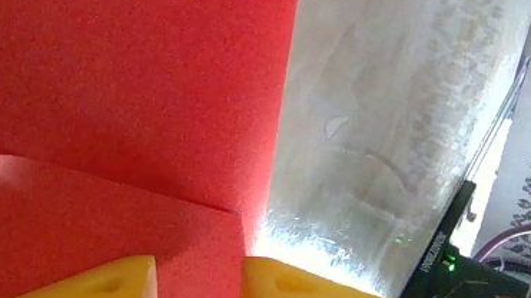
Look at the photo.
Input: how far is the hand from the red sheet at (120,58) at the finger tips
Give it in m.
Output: Roughly 0.043 metres.
